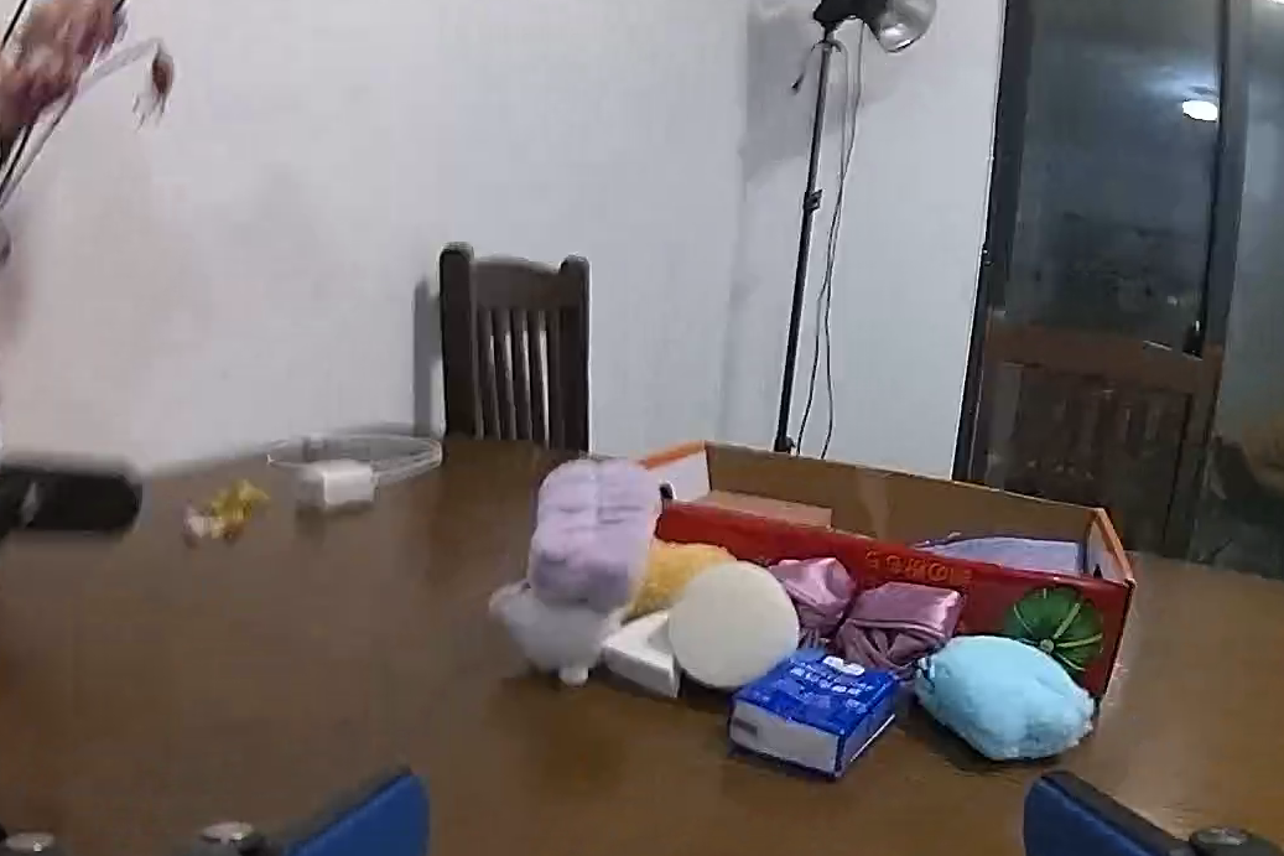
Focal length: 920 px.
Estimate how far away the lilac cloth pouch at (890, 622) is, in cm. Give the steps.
Real span ~ 5.1 cm
Edge pixels: (851, 612), (947, 638)
Apparent span = sqrt((947 - 851)**2 + (638 - 612)**2) = 99 px
Depth = focal length * real span / apparent span = 920 * 5.1 / 99 = 47.4 cm
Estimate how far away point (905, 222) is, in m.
2.035
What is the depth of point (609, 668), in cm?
46.4
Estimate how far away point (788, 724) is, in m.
0.380
